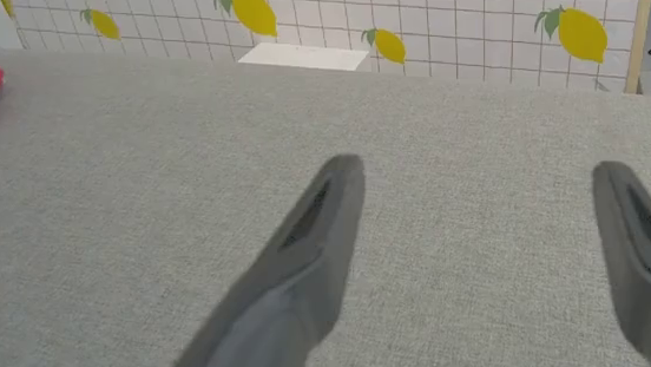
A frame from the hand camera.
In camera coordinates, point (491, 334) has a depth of 26 cm.
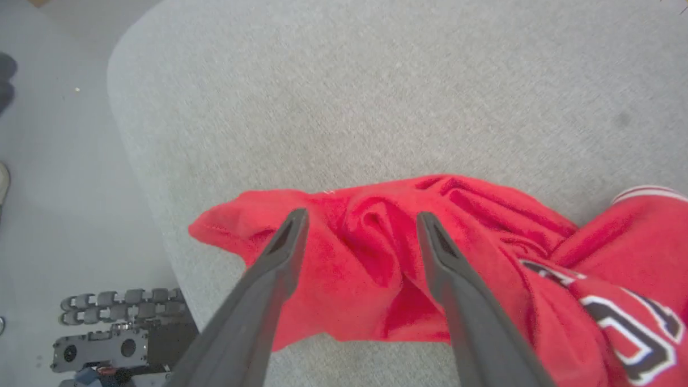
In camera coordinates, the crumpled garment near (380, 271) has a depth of 13 cm.
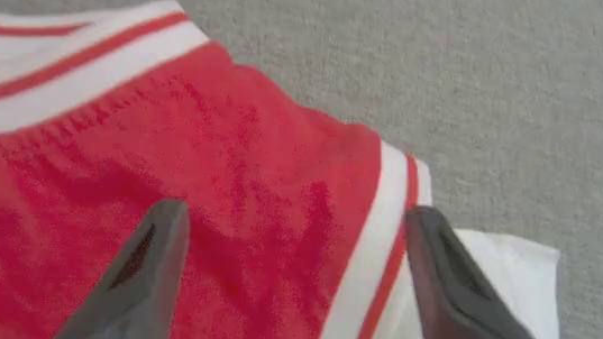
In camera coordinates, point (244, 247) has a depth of 13 cm.
